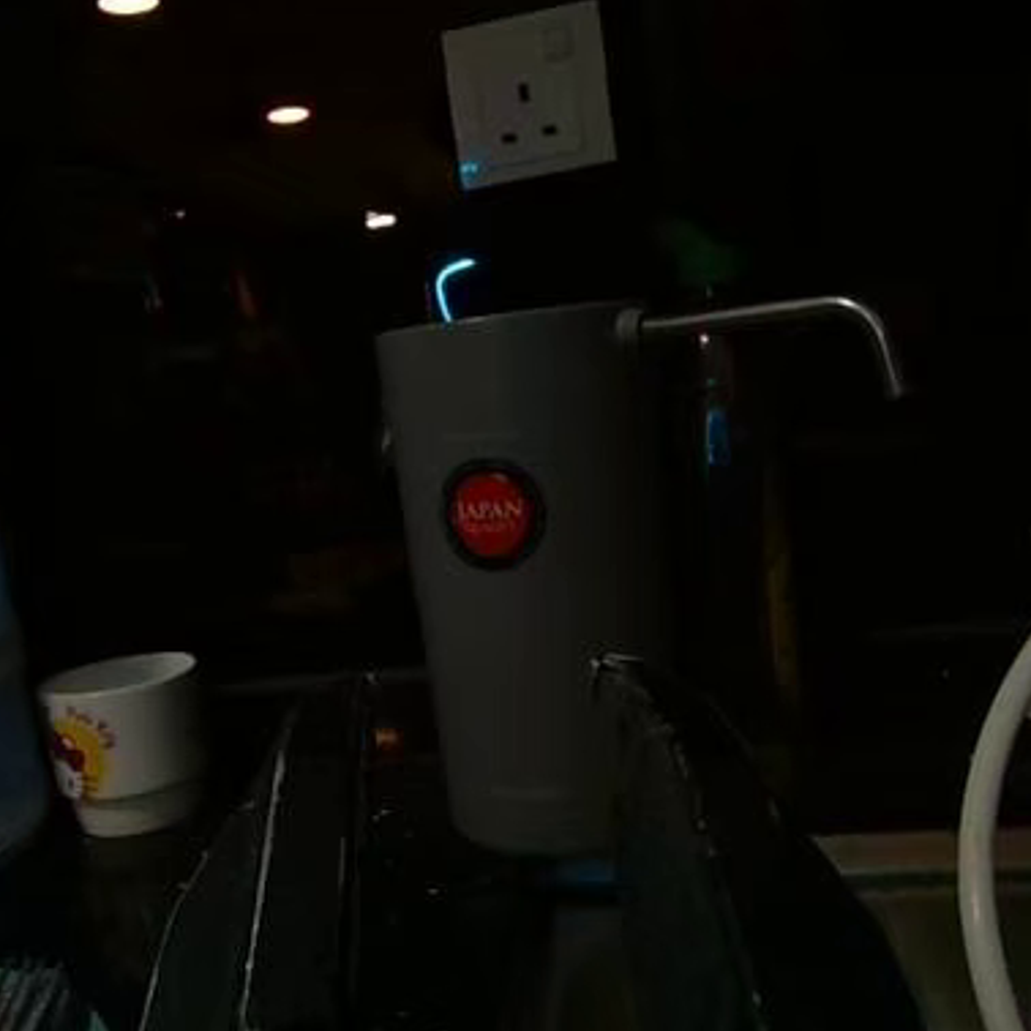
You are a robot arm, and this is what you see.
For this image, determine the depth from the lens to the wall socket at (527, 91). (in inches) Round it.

Approximately 23 in

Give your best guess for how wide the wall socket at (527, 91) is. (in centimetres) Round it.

Approximately 8 cm

